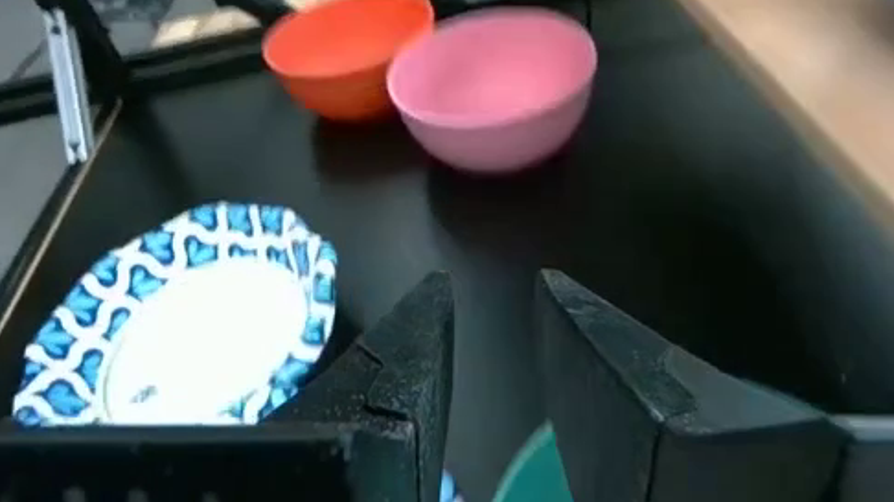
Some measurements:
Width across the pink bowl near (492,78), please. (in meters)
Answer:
0.145
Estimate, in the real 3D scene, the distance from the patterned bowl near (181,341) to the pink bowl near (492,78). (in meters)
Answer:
0.304
